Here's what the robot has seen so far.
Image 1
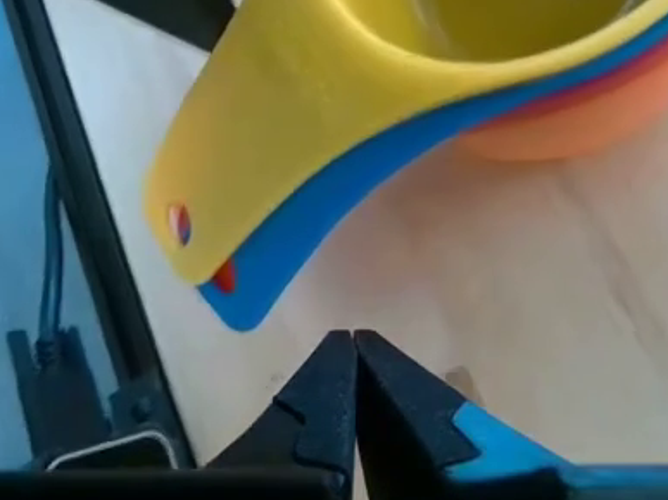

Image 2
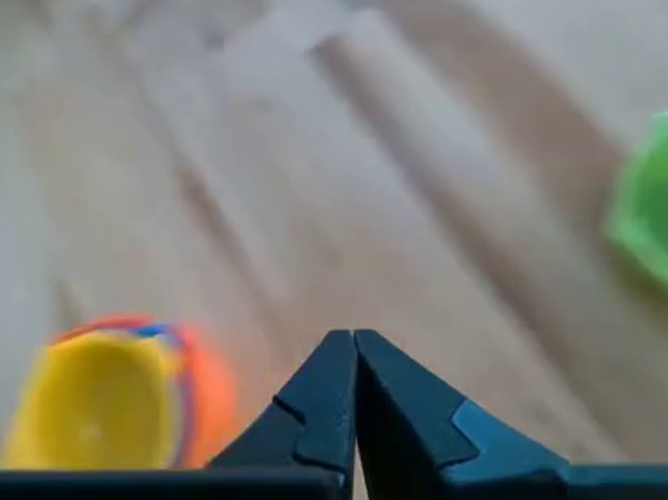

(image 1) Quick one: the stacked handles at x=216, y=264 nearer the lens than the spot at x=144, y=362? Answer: yes
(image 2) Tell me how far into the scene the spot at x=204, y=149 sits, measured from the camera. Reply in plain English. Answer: The camera is 31.9 centimetres from the spot at x=204, y=149.
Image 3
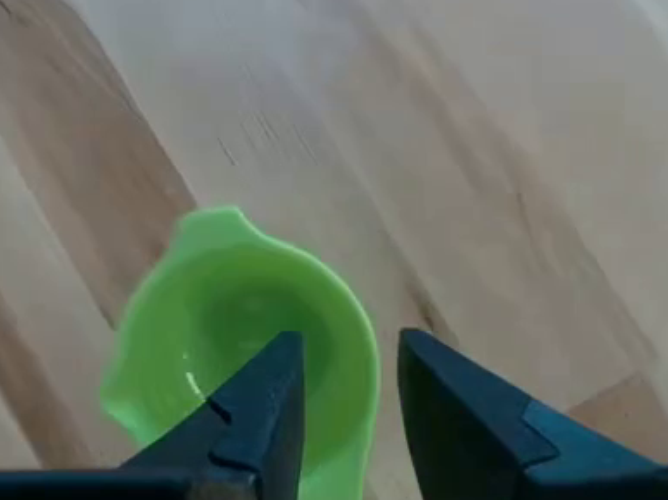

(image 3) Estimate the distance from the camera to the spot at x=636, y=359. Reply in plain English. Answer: 16.2 centimetres from the camera.
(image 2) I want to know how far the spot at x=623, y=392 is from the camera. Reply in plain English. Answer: The depth is 23.8 centimetres.
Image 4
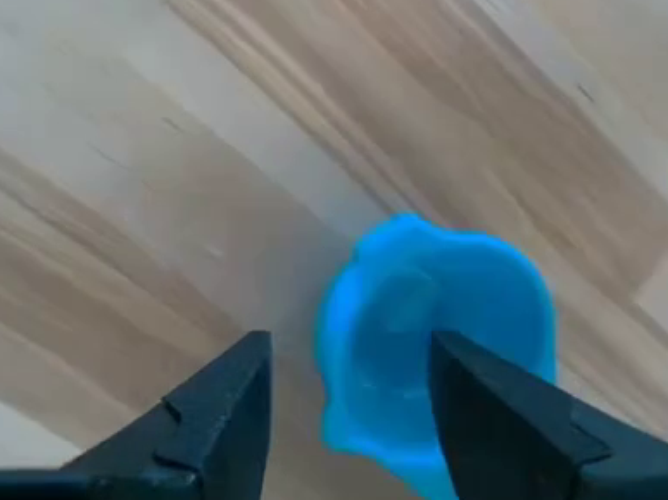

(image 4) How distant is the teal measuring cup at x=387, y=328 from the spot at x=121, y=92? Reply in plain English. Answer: Roughly 9.4 centimetres.
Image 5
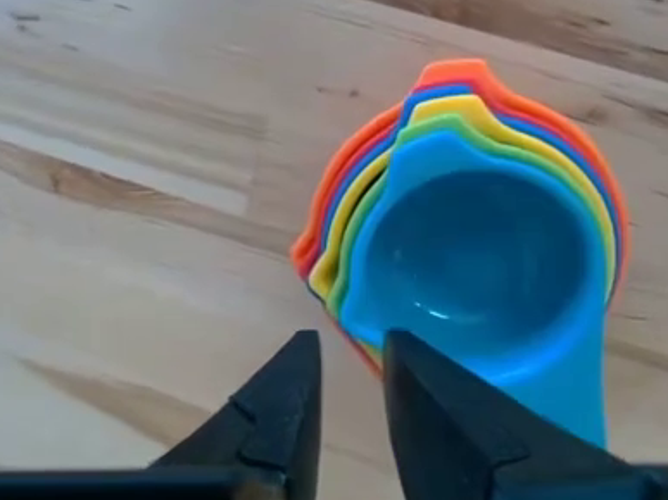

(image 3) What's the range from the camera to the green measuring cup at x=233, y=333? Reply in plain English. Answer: Depth: 15.7 centimetres.
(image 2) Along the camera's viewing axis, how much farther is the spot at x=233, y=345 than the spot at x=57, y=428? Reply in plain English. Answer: That's about 5.2 centimetres.
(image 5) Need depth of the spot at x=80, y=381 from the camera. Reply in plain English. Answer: I'd say 26.3 centimetres.
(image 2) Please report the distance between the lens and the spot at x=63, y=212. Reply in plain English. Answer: 33.1 centimetres, roughly.
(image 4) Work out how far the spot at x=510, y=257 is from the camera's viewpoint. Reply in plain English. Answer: It's about 13.9 centimetres away.
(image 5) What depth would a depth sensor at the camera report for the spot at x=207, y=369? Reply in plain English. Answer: That's 24.8 centimetres.
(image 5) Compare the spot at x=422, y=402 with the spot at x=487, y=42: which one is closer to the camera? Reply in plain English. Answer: The spot at x=422, y=402 is closest.
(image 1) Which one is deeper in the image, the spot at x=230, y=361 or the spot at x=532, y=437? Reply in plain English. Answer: The spot at x=230, y=361.
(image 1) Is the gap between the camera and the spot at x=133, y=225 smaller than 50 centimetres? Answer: yes
